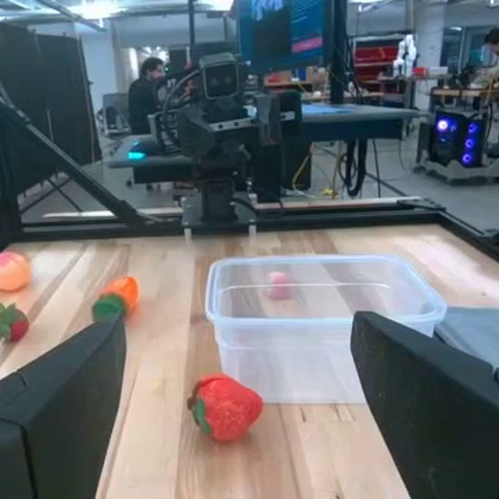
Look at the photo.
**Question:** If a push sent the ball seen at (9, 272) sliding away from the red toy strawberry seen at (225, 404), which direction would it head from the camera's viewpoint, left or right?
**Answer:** Left.

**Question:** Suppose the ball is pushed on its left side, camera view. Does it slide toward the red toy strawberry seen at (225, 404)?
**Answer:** Yes.

